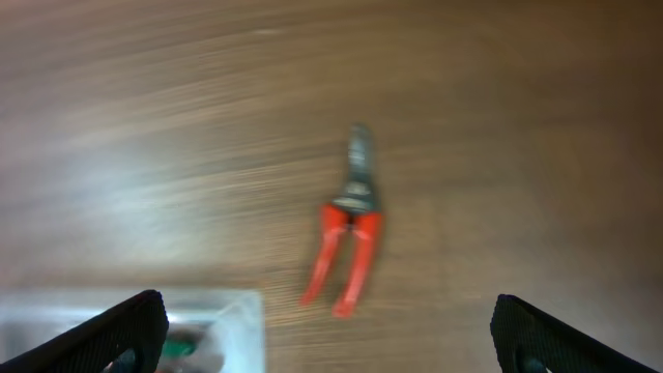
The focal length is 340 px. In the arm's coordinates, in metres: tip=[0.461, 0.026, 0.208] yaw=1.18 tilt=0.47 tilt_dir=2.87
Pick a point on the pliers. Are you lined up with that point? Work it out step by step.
Pliers: at (350, 213)
Where the gripper would land: (343, 232)
Gap right in the image ≈ 0.006 m
Gap up in the image ≈ 0.017 m
Image right, in the arm's axes = (cos(yaw), sin(yaw)) = (cos(1.18), sin(1.18)) = (0.381, 0.925)
Image up, in the arm's axes = (-sin(yaw), cos(yaw)) = (-0.925, 0.381)
Move = gap right · image right + gap up · image up = 0.006 · (0.381, 0.925) + 0.017 · (-0.925, 0.381) = (-0.013, 0.012) m
New position = tip + move = (0.461, 0.026) + (-0.013, 0.012) = (0.448, 0.038) m
Distance to move = √((-0.013)² + 0.012²) = 0.018 m
Lined up (within 0.02 m)? 0.018 < 0.02, so yes
